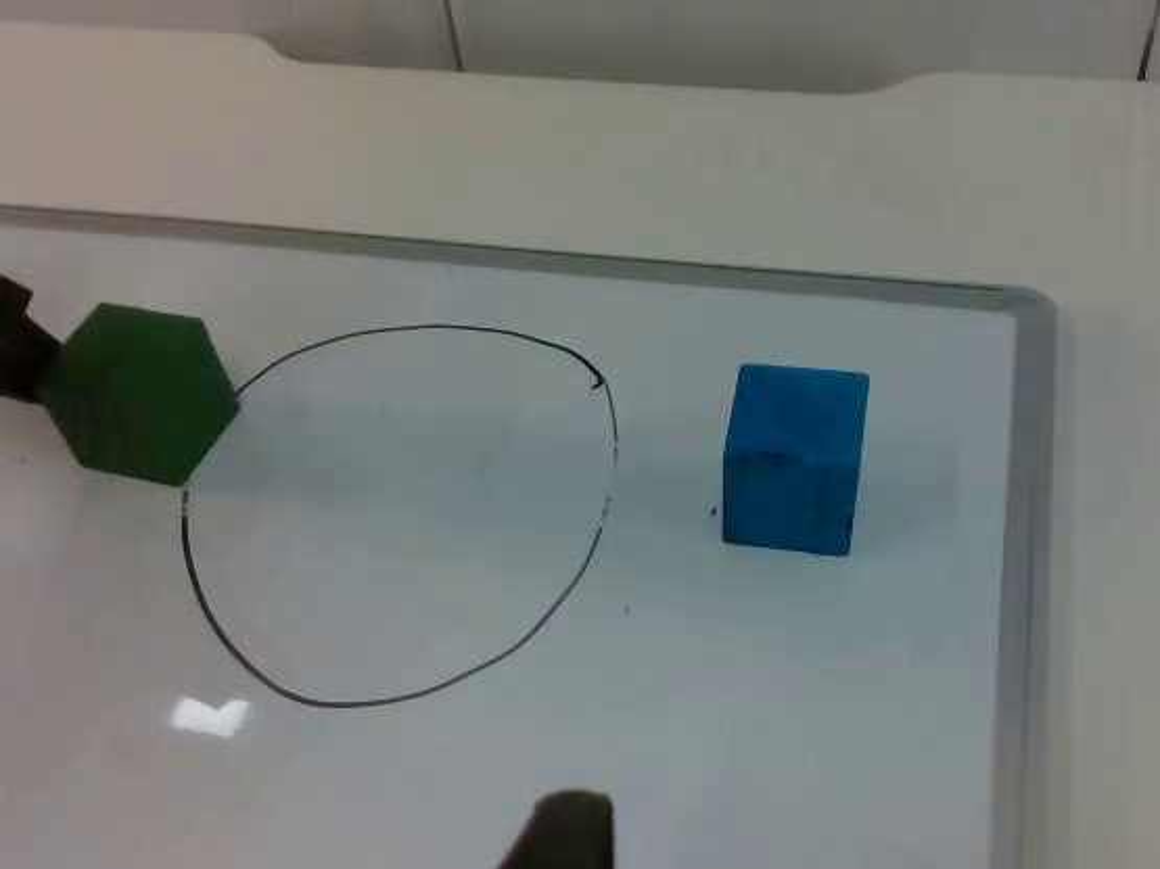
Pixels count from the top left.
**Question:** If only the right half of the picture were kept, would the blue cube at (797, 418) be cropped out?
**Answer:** no

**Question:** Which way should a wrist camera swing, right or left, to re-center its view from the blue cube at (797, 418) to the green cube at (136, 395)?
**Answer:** left

